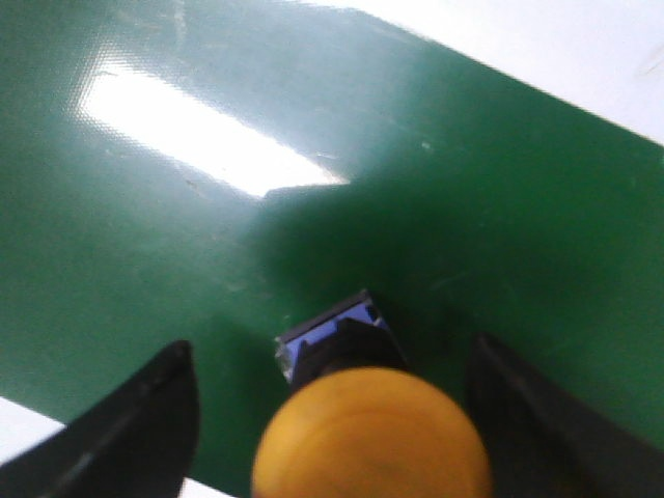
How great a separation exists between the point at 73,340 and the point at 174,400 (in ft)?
0.217

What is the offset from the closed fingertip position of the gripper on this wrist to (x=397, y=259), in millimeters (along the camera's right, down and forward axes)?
(18, -25, 37)

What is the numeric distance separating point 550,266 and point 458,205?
0.033 metres

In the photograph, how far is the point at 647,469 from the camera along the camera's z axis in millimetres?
65

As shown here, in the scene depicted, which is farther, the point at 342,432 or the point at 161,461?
the point at 161,461

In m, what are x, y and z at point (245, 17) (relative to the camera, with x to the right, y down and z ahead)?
(-0.024, -0.064, 0.150)

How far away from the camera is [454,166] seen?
0.152 meters

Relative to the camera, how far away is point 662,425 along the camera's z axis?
156mm

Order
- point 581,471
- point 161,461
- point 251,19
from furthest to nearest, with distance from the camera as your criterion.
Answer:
point 251,19 → point 161,461 → point 581,471

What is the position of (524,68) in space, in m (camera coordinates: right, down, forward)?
(0.081, -0.069, 0.212)

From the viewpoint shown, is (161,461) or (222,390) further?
(222,390)

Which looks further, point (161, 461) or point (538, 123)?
point (538, 123)

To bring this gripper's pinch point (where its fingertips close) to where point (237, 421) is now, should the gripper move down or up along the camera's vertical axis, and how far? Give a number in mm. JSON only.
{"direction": "down", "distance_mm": 24}

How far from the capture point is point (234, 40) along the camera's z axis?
150 millimetres

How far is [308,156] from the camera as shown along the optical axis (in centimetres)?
15.2

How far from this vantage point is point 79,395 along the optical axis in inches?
6.10

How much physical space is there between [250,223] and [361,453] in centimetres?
9.1

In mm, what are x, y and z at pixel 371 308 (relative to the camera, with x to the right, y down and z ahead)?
(13, 21, 151)

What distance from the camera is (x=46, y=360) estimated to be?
15.4 centimetres

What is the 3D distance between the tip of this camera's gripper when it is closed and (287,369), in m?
0.036

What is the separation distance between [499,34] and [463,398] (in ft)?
0.475

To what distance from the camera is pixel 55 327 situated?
154 mm

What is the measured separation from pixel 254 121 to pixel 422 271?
67 millimetres

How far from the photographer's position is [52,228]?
0.500 feet

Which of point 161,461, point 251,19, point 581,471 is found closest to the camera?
point 581,471

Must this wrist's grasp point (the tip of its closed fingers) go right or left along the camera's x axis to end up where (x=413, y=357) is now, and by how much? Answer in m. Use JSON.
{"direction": "right", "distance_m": 0.023}

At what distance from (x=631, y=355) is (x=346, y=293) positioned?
0.289ft
